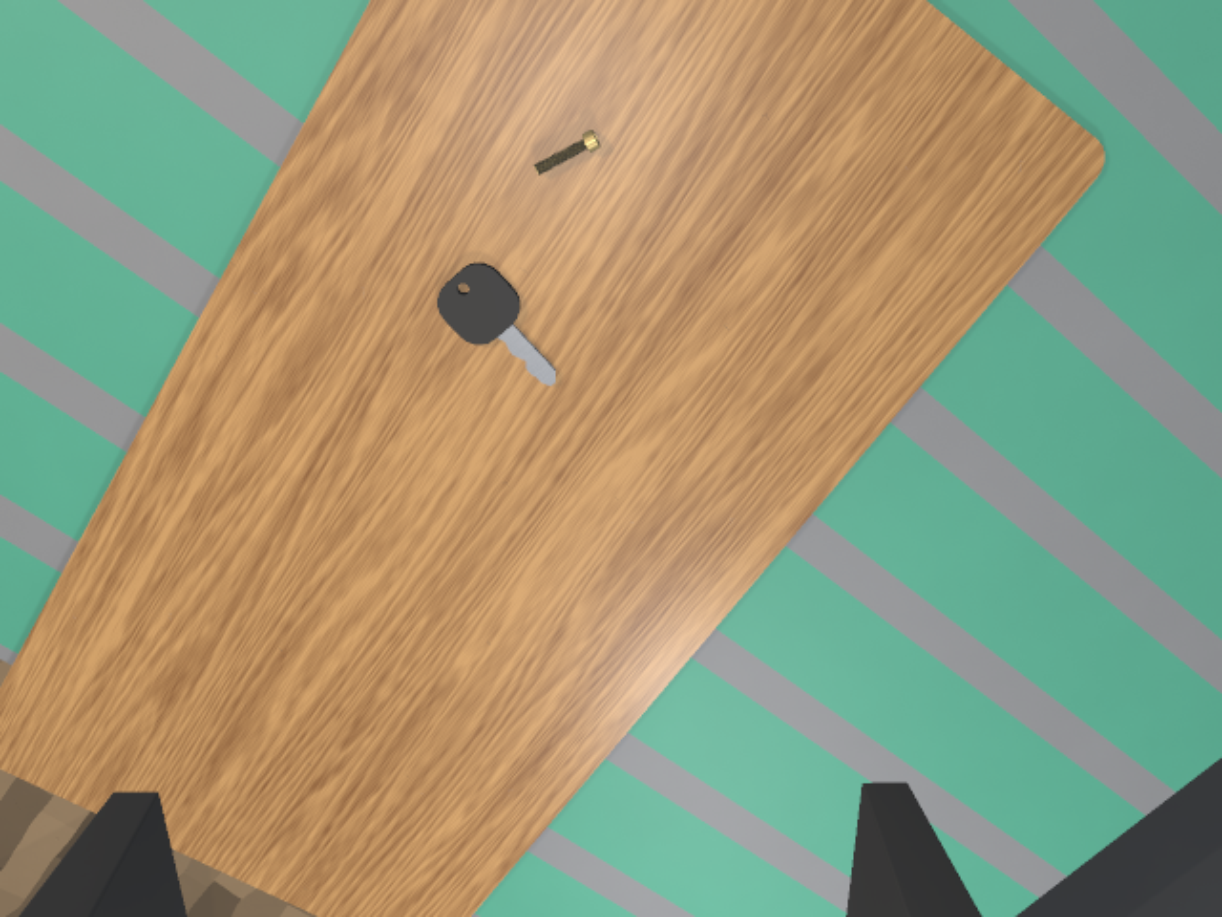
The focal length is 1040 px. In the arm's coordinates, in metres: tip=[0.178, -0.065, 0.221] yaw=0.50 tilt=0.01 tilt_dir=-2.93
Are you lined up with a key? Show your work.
Key: pixel (489, 316)
Where the gripper would land: (575, 295)
Error right in the image ≈ -0.030 m
Error up in the image ≈ -0.007 m
Image right, in the arm's axes = (cos(yaw), sin(yaw)) = (cos(0.50), sin(0.50)) = (0.878, 0.479)
Image up, in the arm's axes = (-sin(yaw), cos(yaw)) = (-0.479, 0.878)
Move = error right × image right + error up × image up = -0.030 × (0.878, 0.479) + (-0.007) × (-0.479, 0.878) = (-0.023, -0.021) m
Goal = tip + move = (0.178, -0.065) + (-0.023, -0.021) = (0.155, -0.086) m
Distance to move = √((-0.023)² + (-0.021)²) = 0.031 m
Lined up (within 0.02 m)? 0.031 ≥ 0.02, so no
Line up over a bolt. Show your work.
Bolt: pixel (569, 151)
Where the gripper would land: (575, 295)
Error right in the image ≈ -0.002 m
Error up in the image ≈ 0.047 m
Image right, in the arm's axes = (cos(yaw), sin(yaw)) = (cos(0.50), sin(0.50)) = (0.878, 0.479)
Image up, in the arm's axes = (-sin(yaw), cos(yaw)) = (-0.479, 0.878)
Move = error right × image right + error up × image up = -0.002 × (0.878, 0.479) + 0.047 × (-0.479, 0.878) = (-0.024, 0.040) m
Goal = tip + move = (0.178, -0.065) + (-0.024, 0.040) = (0.154, -0.025) m
Distance to move = √((-0.024)² + 0.040²) = 0.047 m
Already lined up (within 0.02 m)? 0.047 ≥ 0.02, so no
